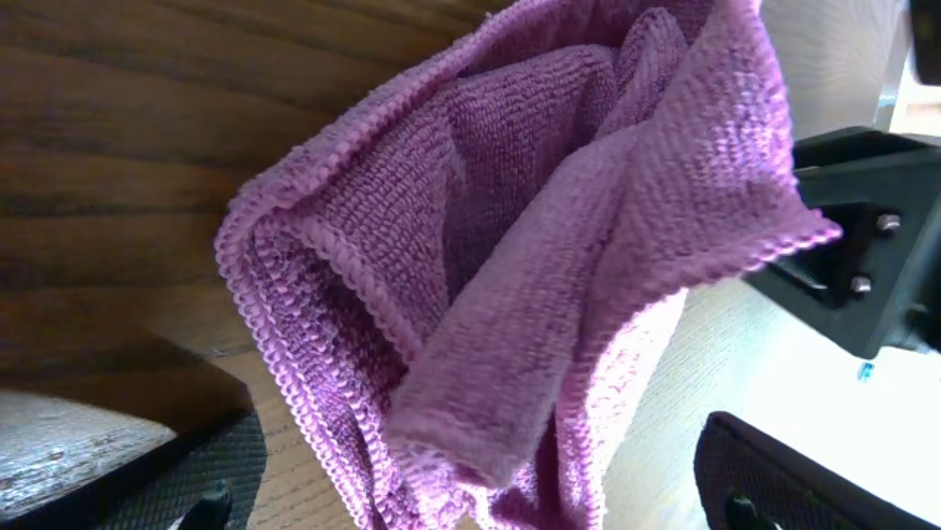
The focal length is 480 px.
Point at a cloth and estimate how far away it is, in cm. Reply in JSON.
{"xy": [465, 249], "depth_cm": 11.0}
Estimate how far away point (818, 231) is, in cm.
7.4
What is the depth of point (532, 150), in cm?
11.3
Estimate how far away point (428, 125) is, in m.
0.091
